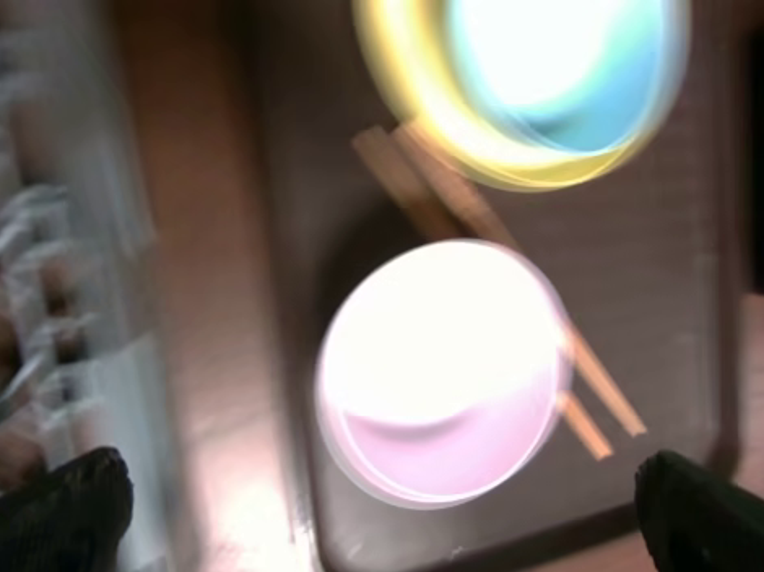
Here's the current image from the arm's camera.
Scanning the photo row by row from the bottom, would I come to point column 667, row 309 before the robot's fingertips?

No.

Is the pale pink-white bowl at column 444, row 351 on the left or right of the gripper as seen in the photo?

Right.

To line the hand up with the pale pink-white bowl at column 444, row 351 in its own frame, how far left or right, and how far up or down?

Right by 3.5 centimeters, down by 7.7 centimeters.

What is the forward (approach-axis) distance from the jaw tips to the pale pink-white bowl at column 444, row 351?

16.4 centimeters.

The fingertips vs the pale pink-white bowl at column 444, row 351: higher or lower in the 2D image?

Lower.

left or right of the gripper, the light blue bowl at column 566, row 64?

Right.

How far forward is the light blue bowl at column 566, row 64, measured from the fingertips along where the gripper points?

25.2 centimeters.

